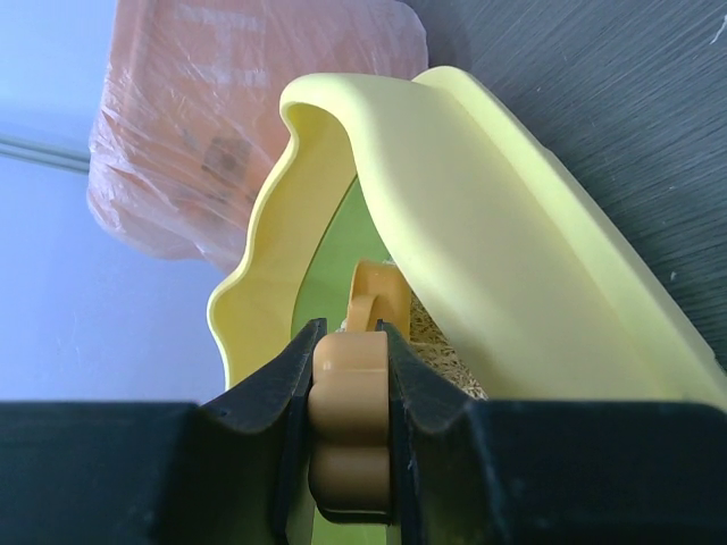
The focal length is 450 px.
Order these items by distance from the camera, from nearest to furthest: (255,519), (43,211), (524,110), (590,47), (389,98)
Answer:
(255,519) < (389,98) < (590,47) < (524,110) < (43,211)

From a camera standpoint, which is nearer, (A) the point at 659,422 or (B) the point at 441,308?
(A) the point at 659,422

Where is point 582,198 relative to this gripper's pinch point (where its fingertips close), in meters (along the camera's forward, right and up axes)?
(0.009, 0.082, 0.046)

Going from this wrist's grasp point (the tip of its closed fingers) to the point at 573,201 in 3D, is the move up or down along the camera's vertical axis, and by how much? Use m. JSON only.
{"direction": "up", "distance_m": 0.045}

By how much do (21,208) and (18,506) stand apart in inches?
37.27

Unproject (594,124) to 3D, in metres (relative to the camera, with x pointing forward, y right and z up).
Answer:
(0.248, 0.133, 0.086)

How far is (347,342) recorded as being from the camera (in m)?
0.106

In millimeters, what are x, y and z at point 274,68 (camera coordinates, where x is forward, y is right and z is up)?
(288, -54, 136)

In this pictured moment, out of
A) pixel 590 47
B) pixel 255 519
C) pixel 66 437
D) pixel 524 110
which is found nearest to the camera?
pixel 66 437

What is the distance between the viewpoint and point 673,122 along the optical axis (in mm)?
210

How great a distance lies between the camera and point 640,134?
0.733ft

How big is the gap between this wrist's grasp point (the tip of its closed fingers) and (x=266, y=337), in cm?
24.3

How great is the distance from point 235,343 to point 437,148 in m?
0.236

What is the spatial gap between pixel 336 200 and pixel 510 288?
22.4 cm

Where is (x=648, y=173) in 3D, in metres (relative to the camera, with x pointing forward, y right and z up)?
(0.217, 0.143, 0.051)

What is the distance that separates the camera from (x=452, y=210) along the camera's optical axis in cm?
15.3

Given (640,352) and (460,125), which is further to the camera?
(460,125)

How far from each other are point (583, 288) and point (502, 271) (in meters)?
0.029

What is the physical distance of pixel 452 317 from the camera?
13.1cm

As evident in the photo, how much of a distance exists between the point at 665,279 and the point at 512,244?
106 mm

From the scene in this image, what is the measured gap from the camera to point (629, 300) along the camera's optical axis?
13.4 cm

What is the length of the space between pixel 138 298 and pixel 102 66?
393 mm

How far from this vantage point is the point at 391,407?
0.303 ft

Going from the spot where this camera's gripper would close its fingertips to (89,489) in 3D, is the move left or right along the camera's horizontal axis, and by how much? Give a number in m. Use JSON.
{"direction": "left", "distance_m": 0.016}

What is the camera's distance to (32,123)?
29.72 inches

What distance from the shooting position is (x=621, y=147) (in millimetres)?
231

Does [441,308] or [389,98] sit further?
[389,98]
